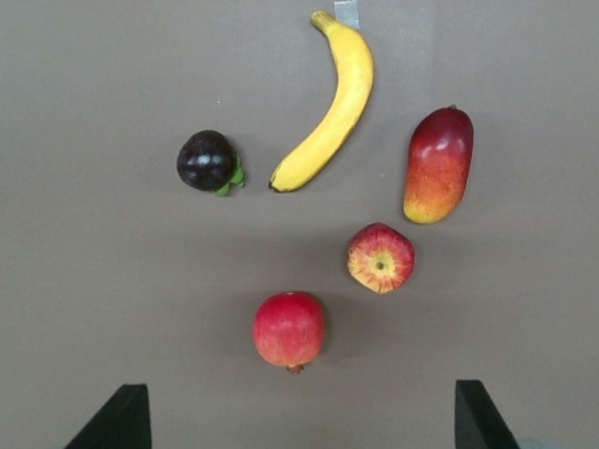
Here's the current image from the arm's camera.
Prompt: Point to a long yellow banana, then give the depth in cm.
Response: (336, 108), 52.1 cm

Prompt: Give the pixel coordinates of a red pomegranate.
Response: (290, 330)

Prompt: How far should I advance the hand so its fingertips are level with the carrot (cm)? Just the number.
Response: can't see any carrot

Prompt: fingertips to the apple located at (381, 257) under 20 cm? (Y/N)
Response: N

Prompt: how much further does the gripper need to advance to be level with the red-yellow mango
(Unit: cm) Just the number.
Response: 34.7

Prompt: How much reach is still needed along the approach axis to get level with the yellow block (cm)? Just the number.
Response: no yellow block visible

